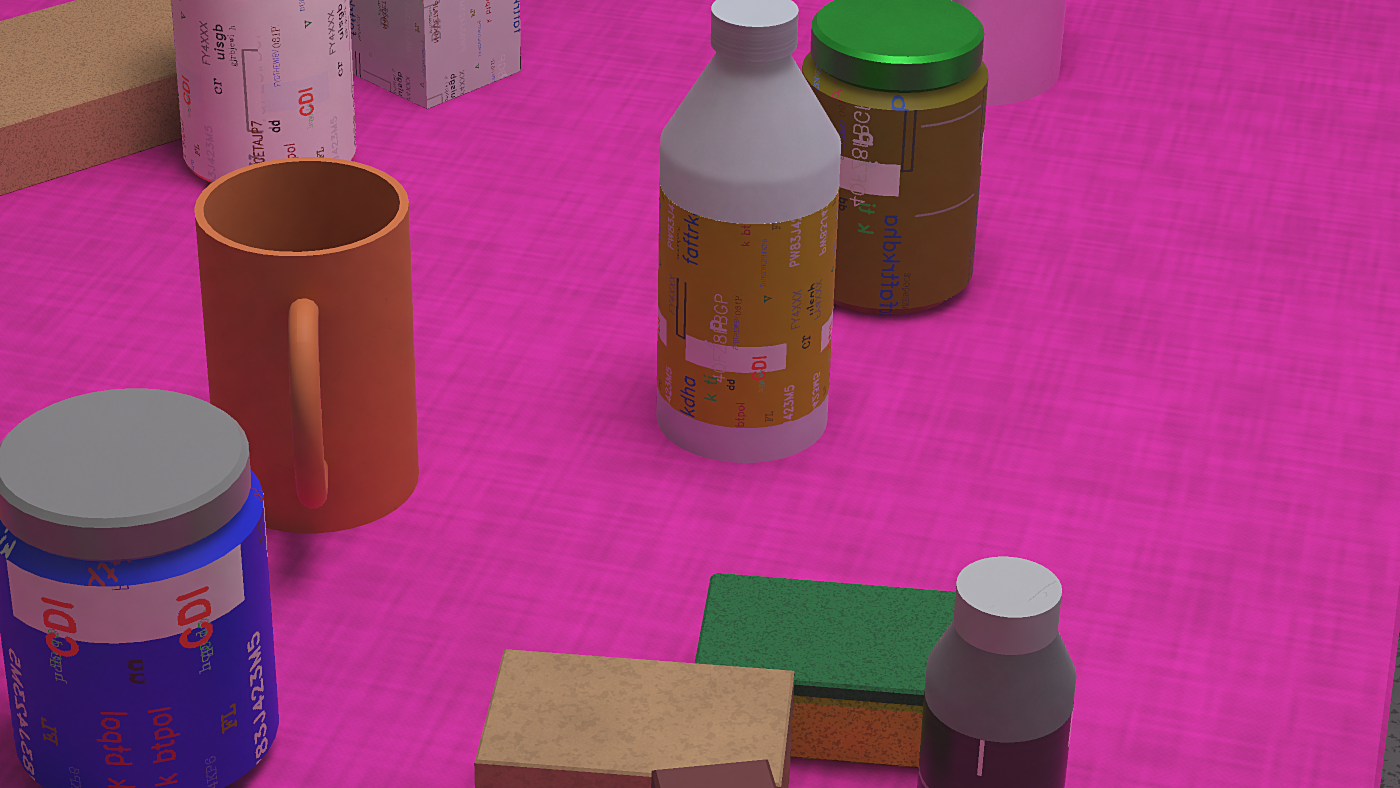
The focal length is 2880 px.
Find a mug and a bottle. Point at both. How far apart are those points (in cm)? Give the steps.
Mug: pixel (313, 335), depth ≈ 94.1 cm
Bottle: pixel (747, 247), depth ≈ 100.3 cm
Offset across the image ≈ 14.6 cm
Depth offset = 100.3 - 94.1 = 6.2 cm
Distance = sqrt(offset across the image^2 + depth offset^2) = sqrt(14.6^2 + 6.2^2) = 15.9 cm
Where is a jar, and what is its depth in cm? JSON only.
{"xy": [902, 146], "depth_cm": 109.9}
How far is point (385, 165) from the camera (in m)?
1.247
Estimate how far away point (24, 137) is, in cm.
121.0
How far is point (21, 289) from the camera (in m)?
1.148
